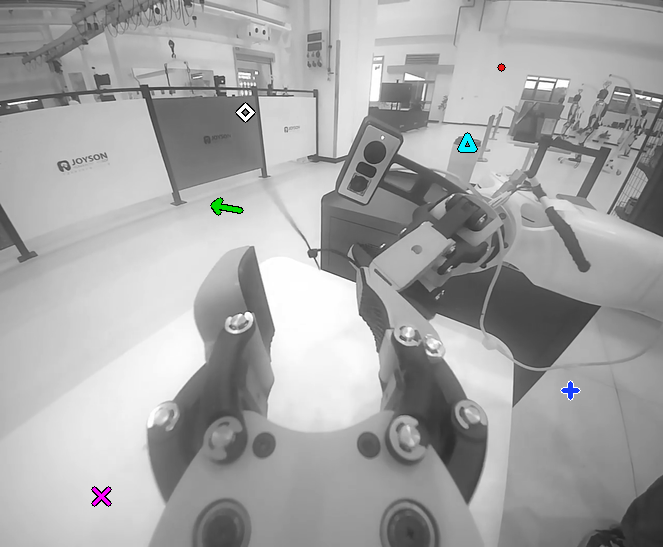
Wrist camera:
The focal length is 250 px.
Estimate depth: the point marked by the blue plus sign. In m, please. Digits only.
1.1
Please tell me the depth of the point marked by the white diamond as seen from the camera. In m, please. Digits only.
3.1
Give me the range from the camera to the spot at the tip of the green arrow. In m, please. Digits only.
2.8
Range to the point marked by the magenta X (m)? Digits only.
0.3
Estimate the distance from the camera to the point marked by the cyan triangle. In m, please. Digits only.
0.7
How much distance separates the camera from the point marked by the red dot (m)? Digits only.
4.7
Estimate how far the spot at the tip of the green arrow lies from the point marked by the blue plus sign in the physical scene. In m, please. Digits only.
3.3
